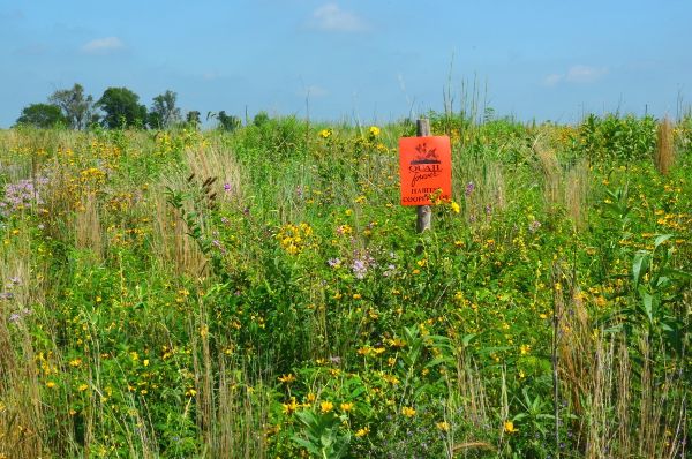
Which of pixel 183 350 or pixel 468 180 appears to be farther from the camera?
pixel 468 180

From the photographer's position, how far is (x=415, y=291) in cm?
393

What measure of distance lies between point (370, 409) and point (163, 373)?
105cm

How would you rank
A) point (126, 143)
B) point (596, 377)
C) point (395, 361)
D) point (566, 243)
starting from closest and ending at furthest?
1. point (596, 377)
2. point (395, 361)
3. point (566, 243)
4. point (126, 143)

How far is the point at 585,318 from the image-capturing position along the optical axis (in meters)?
3.29

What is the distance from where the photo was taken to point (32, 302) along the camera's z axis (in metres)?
4.50

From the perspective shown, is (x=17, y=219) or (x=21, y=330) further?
(x=17, y=219)

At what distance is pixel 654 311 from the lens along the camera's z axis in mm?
2895

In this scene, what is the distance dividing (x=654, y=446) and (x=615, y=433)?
16 cm

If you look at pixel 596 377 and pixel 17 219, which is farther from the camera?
pixel 17 219

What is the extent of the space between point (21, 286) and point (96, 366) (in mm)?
1328

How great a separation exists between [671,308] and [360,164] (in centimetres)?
577

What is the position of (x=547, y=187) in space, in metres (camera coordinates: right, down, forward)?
(2.09, -0.44, 8.18)

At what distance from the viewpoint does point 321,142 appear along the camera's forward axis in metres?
11.6

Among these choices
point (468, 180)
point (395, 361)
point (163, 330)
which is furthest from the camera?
point (468, 180)

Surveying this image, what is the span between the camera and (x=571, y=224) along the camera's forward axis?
6.33m

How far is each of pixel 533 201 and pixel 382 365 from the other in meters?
4.21

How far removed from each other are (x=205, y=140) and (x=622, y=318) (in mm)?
8214

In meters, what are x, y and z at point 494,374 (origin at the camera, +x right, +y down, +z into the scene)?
(0.62, 0.61, 3.30)

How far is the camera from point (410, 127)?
10.8 metres

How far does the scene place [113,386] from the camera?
3389 millimetres

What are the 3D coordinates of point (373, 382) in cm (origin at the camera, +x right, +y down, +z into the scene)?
(11, 61, 317)

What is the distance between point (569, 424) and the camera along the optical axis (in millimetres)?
3086
